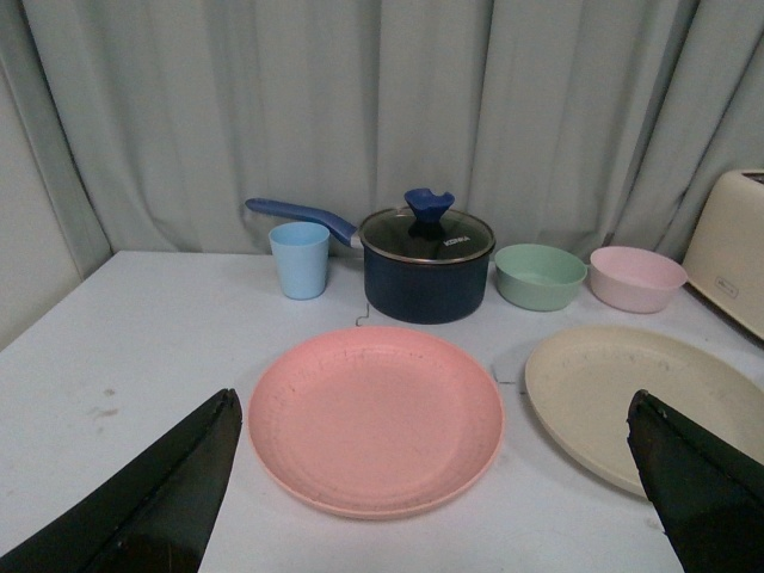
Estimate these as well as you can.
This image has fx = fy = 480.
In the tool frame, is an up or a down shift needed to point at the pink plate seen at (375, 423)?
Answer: down
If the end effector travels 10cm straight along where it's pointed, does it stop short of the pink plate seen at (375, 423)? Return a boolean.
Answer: true
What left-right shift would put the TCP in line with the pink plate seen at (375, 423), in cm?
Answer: 1.4 left
